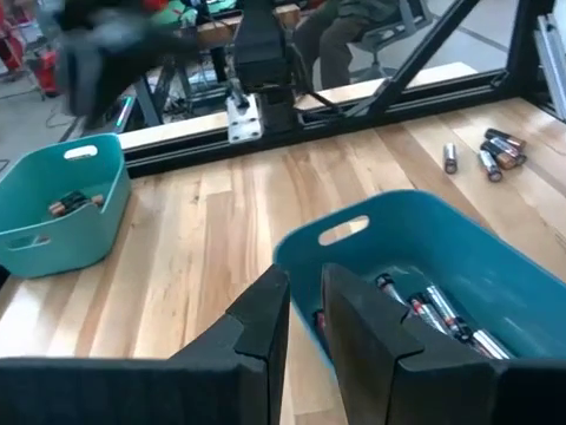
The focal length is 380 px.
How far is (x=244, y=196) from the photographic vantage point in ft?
1.618

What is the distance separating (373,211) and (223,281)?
163 mm

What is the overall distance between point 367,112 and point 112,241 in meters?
0.391

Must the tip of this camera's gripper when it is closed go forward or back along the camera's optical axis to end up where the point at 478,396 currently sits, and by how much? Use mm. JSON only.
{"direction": "back", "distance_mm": 69}

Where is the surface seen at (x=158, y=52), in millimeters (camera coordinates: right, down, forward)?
(-78, -100, 237)

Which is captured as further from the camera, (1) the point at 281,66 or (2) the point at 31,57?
(2) the point at 31,57

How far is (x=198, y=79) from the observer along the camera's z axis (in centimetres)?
303.1

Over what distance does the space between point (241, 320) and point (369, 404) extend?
29 millimetres

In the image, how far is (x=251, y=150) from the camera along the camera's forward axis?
579 mm

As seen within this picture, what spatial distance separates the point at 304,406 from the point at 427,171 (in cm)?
31.8

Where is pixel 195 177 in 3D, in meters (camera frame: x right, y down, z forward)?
(-0.128, -0.050, 0.553)

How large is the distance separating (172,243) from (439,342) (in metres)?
0.409

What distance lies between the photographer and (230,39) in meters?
1.466

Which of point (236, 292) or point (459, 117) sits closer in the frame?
point (236, 292)

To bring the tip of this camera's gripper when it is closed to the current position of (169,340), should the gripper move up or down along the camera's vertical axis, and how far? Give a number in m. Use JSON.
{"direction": "down", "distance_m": 0.093}

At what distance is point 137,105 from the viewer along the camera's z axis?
183.0 centimetres

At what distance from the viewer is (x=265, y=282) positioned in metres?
0.090

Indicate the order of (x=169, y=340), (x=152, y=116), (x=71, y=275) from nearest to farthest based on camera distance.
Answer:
(x=169, y=340) → (x=71, y=275) → (x=152, y=116)

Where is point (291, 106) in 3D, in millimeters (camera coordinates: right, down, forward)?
(12, -152, 553)

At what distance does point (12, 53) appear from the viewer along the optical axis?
419.7 centimetres

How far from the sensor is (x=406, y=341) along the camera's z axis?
2.49 inches

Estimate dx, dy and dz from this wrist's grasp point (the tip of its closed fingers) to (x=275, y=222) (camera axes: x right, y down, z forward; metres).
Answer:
(-0.017, -0.008, 0.333)

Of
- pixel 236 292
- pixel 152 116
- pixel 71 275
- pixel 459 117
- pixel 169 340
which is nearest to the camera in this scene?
pixel 169 340

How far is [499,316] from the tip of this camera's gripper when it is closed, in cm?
23.8

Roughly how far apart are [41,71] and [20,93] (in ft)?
1.410

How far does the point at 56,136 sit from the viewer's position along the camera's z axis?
326.7cm

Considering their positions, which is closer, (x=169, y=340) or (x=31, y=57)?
(x=169, y=340)
